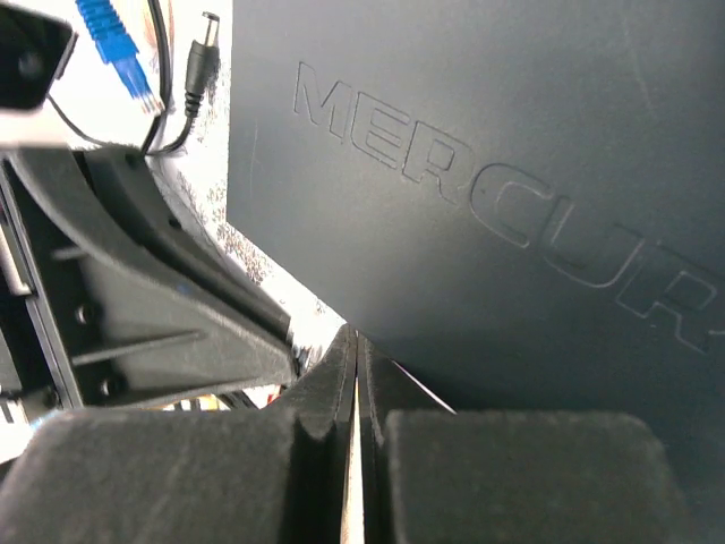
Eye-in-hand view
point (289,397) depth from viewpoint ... 8.6 cm
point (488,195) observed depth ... 8.6 cm
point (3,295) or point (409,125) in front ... point (409,125)
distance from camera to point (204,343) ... 15.9 cm
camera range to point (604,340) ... 8.5 cm
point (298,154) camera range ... 11.1 cm
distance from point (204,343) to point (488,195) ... 11.6 cm
